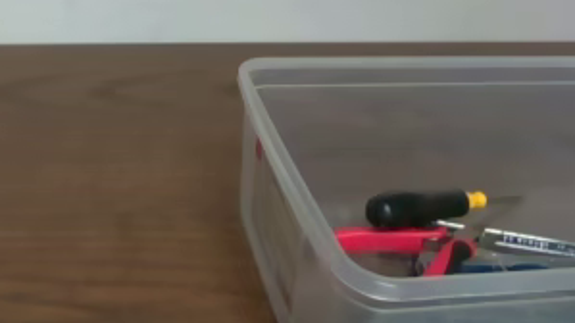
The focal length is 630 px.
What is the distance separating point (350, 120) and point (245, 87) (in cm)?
9.3

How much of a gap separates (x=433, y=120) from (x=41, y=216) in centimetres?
25.3

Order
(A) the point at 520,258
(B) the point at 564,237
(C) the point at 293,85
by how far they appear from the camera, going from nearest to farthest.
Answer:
(C) the point at 293,85
(A) the point at 520,258
(B) the point at 564,237

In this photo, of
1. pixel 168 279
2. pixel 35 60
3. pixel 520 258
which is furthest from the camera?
pixel 35 60

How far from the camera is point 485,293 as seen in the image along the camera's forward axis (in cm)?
23.0

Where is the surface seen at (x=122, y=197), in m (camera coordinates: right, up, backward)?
(-0.107, -0.023, -0.392)

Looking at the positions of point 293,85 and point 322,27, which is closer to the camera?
point 293,85

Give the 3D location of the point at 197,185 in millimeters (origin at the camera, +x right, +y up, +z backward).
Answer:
(-62, -16, -417)

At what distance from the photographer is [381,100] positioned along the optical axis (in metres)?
0.392

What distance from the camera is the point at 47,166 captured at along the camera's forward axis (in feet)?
1.331

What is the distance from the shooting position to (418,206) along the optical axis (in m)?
0.380

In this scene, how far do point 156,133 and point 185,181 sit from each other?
6.5 cm

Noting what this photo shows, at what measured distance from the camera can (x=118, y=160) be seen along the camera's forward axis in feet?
1.397

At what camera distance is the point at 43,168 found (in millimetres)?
403

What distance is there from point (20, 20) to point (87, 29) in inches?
2.46

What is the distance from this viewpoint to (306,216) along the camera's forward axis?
24.7 cm

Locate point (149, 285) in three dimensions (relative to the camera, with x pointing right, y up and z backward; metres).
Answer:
(-0.075, -0.067, -0.333)

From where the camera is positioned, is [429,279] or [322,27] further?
[322,27]

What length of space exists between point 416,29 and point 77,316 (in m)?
0.493

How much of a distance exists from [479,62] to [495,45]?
1.107 ft

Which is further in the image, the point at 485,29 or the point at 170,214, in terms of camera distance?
the point at 485,29

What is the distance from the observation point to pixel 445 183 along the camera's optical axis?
0.462m

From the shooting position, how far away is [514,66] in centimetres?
40.7
